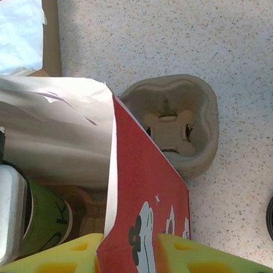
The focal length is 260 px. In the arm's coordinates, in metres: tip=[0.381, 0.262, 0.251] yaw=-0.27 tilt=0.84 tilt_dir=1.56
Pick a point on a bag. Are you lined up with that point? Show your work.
Bag: at (145, 207)
Where the gripper would land, going straight down: (129, 246)
Offset right in the image ≈ 0.002 m
Offset up in the image ≈ 0.016 m
Image right, in the arm's axes = (cos(yaw), sin(yaw)) = (cos(-0.27), sin(-0.27)) = (0.964, -0.267)
Image up, in the arm's axes = (-sin(yaw), cos(yaw)) = (0.267, 0.964)
Move = offset right · image right + offset up · image up = 0.002 · (0.964, -0.267) + 0.016 · (0.267, 0.964) = (0.006, 0.015) m
New position = tip + move = (0.381, 0.262) + (0.006, 0.015) = (0.387, 0.277) m
Length of the move = √(0.006² + 0.015²) = 0.016 m
Lined up (within 0.02 m)? 0.016 < 0.02, so yes
